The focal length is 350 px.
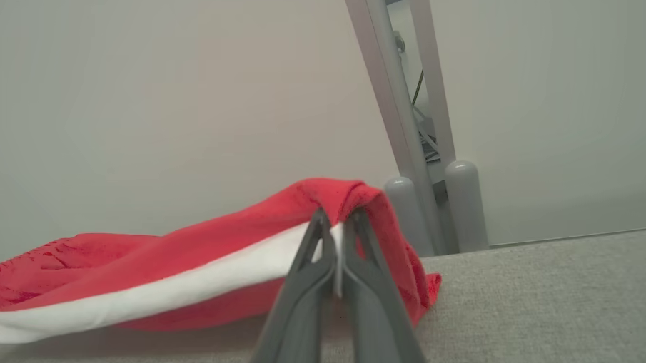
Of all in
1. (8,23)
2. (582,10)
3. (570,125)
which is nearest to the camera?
(582,10)

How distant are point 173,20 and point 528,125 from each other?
1.260ft

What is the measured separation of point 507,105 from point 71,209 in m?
0.663

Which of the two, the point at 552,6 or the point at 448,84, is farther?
the point at 448,84

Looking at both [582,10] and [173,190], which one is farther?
[173,190]

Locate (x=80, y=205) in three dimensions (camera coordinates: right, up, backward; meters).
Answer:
(-0.396, -0.040, -0.580)

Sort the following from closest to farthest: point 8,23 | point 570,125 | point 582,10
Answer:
point 582,10 < point 570,125 < point 8,23

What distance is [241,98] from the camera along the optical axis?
41.0cm

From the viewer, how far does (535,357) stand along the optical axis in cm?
13.0

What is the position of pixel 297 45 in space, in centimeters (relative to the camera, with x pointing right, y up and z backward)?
(-2.6, 14.0, -36.3)

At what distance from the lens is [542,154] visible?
1.227 ft

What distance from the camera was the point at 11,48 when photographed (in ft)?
1.393

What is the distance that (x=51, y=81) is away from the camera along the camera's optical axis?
0.444 metres

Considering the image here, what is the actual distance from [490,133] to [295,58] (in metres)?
0.224

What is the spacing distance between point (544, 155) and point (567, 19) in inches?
5.50

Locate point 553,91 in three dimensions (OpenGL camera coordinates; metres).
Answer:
(0.225, 0.088, -0.333)

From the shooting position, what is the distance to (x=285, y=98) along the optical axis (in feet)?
1.313

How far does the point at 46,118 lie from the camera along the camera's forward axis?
482 millimetres

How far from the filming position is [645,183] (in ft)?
1.191

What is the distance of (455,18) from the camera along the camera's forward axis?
321 millimetres

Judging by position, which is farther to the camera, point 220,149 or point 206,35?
point 220,149

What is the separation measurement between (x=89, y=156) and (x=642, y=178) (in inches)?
27.46

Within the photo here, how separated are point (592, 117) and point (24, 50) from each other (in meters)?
0.641
